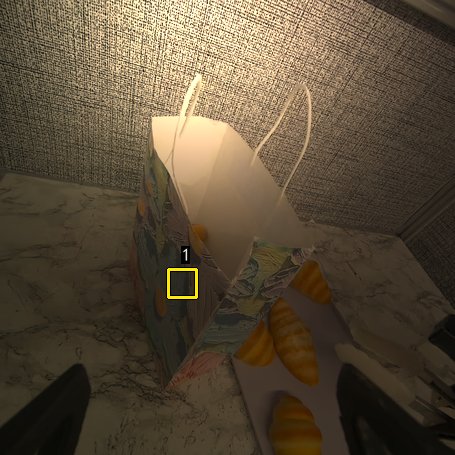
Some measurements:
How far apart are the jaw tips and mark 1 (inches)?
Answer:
It measures 6.6 inches.
